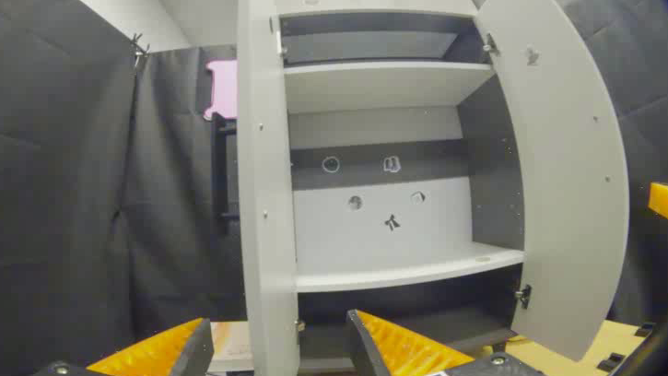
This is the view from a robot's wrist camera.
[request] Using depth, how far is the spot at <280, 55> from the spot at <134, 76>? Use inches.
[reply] 42.2 in
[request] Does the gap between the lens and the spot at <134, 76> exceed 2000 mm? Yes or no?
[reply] no
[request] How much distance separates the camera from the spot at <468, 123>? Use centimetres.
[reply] 82.1 cm
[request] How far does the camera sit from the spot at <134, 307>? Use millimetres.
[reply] 908 mm
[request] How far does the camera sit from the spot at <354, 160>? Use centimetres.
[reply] 85.2 cm
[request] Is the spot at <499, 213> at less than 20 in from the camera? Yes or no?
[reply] no
